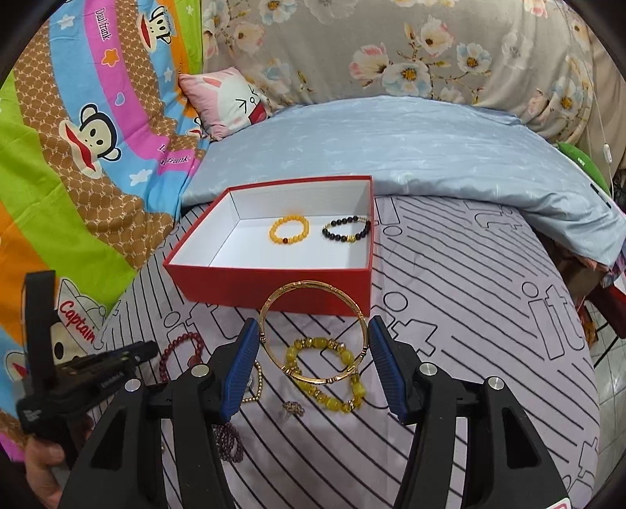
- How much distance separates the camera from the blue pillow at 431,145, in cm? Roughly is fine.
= 46
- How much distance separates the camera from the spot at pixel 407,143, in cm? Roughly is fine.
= 48
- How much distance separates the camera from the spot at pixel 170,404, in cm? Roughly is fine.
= 6
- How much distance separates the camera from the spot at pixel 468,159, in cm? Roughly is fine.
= 40
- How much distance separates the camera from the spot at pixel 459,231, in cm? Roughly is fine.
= 29
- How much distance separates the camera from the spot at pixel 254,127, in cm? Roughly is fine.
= 83
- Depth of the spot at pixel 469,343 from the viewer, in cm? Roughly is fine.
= 18
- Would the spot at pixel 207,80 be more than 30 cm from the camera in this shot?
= Yes.
